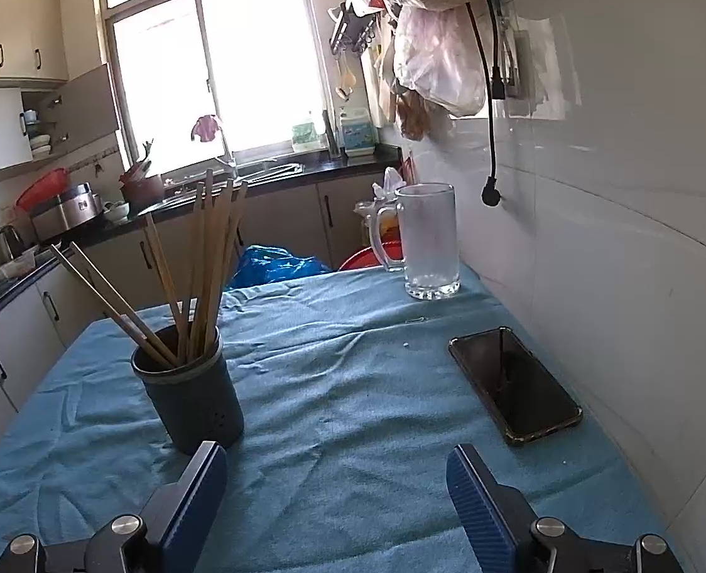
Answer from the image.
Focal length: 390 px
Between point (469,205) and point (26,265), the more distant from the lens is point (26,265).
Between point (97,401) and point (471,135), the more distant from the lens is point (471,135).
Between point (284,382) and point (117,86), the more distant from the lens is point (117,86).
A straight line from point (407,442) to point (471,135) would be 70 centimeters long.
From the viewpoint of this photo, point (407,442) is 30 centimeters away.
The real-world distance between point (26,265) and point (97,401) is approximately 117 centimeters.
